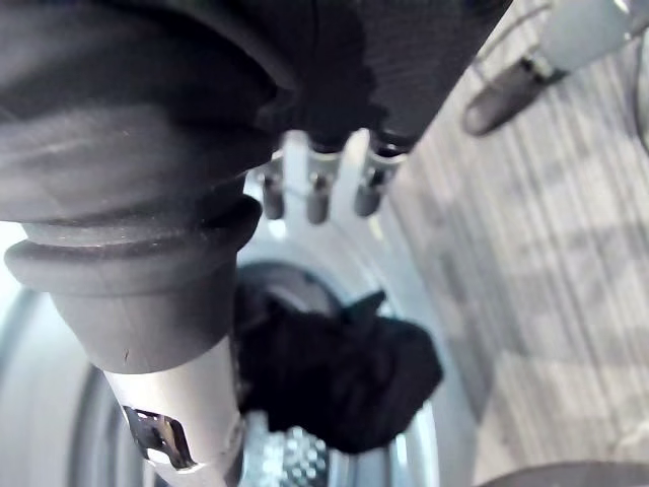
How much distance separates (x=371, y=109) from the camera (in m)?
0.077

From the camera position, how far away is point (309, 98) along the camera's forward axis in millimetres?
67

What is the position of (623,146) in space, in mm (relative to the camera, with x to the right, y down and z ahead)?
(464, -164, 452)

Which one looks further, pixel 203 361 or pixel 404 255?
pixel 404 255

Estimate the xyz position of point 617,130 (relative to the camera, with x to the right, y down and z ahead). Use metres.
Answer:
(0.455, -0.189, 0.453)

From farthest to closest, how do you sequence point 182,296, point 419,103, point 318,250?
1. point 318,250
2. point 419,103
3. point 182,296

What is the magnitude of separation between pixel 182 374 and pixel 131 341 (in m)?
0.013

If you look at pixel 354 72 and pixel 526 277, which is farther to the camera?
pixel 526 277

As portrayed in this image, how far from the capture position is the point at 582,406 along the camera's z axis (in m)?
0.538

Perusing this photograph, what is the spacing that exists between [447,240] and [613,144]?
281mm

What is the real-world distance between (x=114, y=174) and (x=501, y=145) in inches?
25.01

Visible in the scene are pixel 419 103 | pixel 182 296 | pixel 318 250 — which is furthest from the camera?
pixel 318 250

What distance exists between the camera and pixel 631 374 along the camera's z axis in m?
0.493

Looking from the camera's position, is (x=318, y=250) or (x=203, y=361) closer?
(x=203, y=361)

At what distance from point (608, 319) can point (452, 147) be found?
1.278 feet

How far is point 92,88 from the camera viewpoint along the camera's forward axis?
0.121ft

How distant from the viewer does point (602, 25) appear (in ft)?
1.087

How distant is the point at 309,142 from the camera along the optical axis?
0.124 m

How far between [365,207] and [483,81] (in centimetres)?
52.1

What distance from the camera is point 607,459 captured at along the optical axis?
52.5 centimetres

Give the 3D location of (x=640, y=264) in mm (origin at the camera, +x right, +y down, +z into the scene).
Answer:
(503, 14, 465)

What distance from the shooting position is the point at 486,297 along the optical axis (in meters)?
0.596

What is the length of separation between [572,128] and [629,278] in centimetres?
25.3
